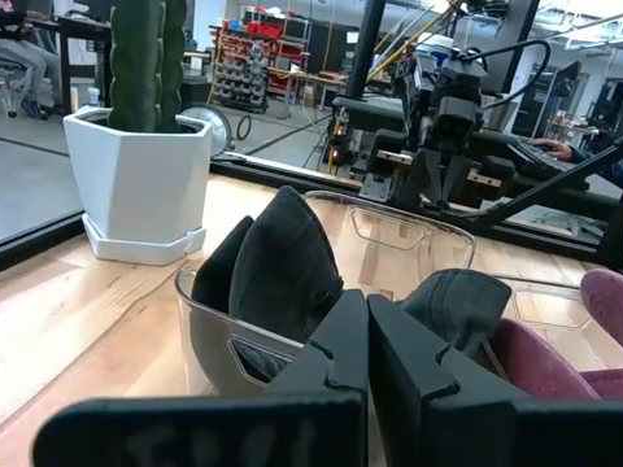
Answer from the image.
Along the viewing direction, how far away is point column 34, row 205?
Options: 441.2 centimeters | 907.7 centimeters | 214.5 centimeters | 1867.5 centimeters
214.5 centimeters
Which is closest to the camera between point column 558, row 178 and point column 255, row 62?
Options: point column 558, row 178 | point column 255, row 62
point column 558, row 178
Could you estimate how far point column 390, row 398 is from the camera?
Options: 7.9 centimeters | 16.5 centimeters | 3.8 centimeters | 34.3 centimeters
7.9 centimeters
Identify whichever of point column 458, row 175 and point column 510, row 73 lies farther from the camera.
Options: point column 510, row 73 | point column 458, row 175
point column 510, row 73
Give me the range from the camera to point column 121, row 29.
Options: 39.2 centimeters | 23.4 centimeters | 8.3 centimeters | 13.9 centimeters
39.2 centimeters
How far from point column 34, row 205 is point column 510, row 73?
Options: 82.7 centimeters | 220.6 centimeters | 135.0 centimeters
220.6 centimeters
